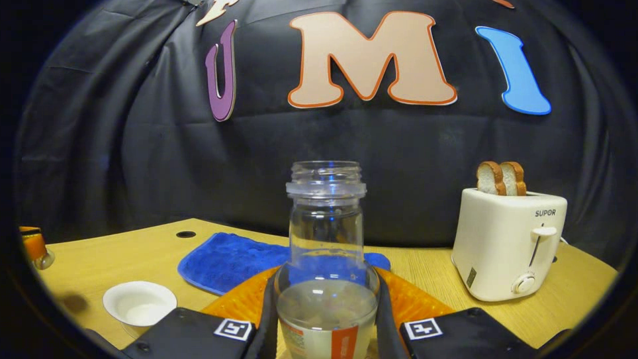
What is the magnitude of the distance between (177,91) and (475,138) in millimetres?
894

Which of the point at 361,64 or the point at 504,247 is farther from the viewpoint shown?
the point at 361,64

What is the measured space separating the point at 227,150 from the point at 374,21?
1.839 feet

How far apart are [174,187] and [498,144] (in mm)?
909

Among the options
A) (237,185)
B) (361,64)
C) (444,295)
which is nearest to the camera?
(444,295)

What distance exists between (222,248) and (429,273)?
0.392m

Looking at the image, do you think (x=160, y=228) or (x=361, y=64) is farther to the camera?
(x=160, y=228)

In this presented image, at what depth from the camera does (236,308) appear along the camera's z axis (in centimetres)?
8.3

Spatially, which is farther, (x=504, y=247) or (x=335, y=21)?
(x=335, y=21)

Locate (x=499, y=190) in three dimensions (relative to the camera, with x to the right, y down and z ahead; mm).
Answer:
(256, 18, 220)

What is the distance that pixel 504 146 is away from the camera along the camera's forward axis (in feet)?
1.044

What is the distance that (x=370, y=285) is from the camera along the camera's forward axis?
0.101m

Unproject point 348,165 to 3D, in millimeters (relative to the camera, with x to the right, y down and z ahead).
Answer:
(15, -8, 105)

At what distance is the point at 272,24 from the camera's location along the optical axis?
471mm

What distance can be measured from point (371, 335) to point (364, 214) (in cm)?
37.4

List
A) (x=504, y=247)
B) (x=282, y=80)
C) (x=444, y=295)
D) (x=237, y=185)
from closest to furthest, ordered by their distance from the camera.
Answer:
(x=504, y=247)
(x=444, y=295)
(x=282, y=80)
(x=237, y=185)

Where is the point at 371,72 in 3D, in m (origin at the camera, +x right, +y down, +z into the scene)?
(0.112, -0.265, 0.397)

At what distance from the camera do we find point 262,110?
0.505 meters

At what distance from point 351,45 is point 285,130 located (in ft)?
0.938

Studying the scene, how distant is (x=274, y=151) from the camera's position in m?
0.515

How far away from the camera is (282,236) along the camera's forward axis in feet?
1.891

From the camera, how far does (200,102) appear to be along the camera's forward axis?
0.564m

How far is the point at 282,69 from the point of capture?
0.471m
